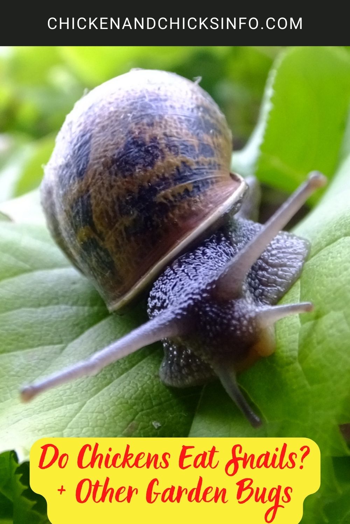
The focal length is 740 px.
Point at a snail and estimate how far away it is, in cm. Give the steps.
Position in the image: (170, 229)
Edges: (105, 82), (257, 423)
Apparent span = √((257 − 105)² + (423 − 82)²) = 373 px
Real span ≈ 4.5 cm
Depth = focal length × real span / apparent span = 740 × 4.5 / 373 = 8.9 cm
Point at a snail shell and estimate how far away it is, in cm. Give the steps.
Position in the image: (138, 179)
Edges: (92, 281), (182, 78)
Apparent span = √((182 − 92)² + (281 − 78)²) = 222 px
Real span ≈ 2.7 cm
Depth = focal length × real span / apparent span = 740 × 2.7 / 222 = 9.0 cm
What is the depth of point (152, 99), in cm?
9.3
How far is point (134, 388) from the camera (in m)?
0.086
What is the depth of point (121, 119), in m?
0.091
